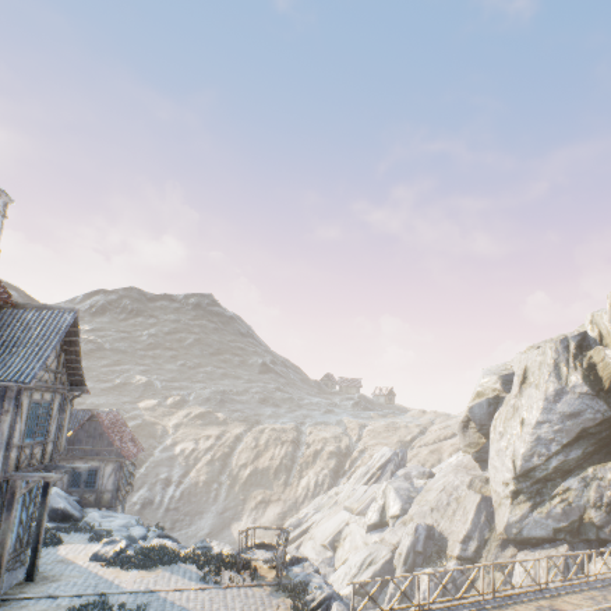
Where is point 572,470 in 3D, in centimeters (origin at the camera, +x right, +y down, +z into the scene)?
(1742, 1083, 2658)

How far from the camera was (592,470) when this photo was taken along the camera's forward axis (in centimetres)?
2542

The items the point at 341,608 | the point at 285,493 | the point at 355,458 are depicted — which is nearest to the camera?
the point at 341,608

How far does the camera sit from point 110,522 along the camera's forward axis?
81.0 feet

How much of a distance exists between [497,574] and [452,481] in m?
9.63

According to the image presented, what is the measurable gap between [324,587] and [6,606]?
10.3 metres

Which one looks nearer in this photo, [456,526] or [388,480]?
[456,526]

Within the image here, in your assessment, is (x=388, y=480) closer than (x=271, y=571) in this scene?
No

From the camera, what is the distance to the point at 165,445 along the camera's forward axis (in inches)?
2602

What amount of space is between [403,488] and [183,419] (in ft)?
153

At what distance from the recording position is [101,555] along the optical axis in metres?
19.4

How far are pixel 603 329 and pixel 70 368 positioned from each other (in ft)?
106

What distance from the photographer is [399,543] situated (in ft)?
116

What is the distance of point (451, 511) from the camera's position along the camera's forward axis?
114 feet

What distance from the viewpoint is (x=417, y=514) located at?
36911 mm

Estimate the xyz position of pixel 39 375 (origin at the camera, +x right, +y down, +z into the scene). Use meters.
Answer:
(-9.40, 2.65, 17.12)

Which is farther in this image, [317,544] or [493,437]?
[317,544]

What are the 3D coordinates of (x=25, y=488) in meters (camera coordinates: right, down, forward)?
(-9.01, 6.10, 15.38)

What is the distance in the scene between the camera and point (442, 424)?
74.3m

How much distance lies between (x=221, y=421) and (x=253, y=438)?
1057cm

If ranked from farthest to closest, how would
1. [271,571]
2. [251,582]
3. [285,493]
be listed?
[285,493]
[271,571]
[251,582]

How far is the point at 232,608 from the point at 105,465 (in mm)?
18406

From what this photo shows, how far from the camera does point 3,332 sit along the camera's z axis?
16908mm
